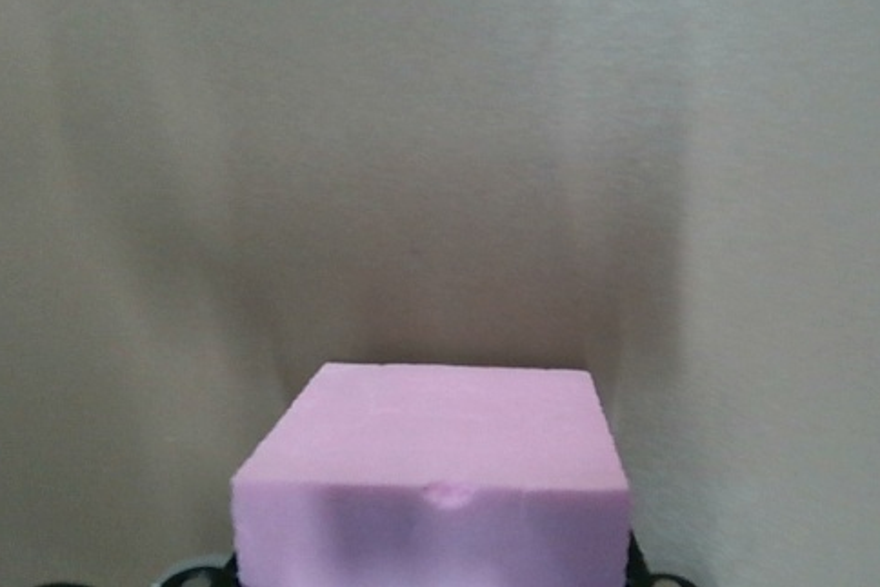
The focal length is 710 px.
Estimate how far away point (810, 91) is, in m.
0.155
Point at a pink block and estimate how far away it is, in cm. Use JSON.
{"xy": [435, 513], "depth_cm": 11.0}
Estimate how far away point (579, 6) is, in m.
0.155
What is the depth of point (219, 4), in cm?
15.9
